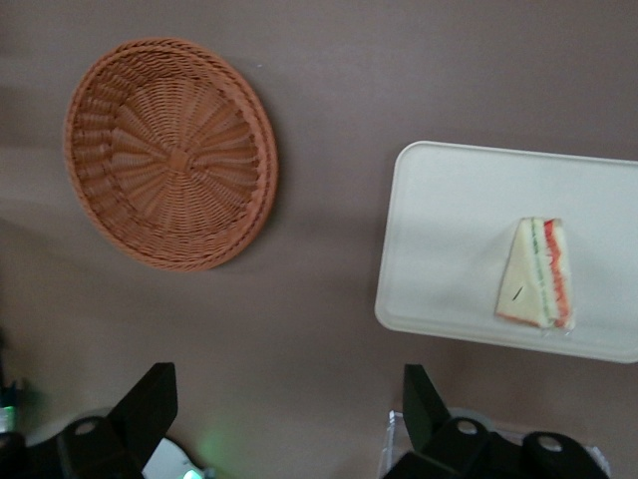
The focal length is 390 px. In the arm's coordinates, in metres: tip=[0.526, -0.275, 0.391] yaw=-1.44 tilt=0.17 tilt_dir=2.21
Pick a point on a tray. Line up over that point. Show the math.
Tray: pixel (449, 240)
Going straight down, the gripper lands at: (352, 214)
Error right in the picture: about 0.132 m
Error up in the picture: about -0.033 m
Picture right, in the arm's axes = (cos(yaw), sin(yaw)) = (cos(-1.44), sin(-1.44)) = (0.130, -0.991)
Picture up, in the arm's axes = (-sin(yaw), cos(yaw)) = (0.991, 0.130)
Move = error right * picture right + error up * picture up = 0.132 * (0.130, -0.991) + (-0.033) * (0.991, 0.130) = (-0.016, -0.135) m
Goal = tip + move = (0.526, -0.275) + (-0.016, -0.135) = (0.510, -0.410) m
Length of the move = sqrt((-0.016)^2 + (-0.135)^2) = 0.136 m
Lined up before moving (within 0.02 m)? 0.136 >= 0.02, so no
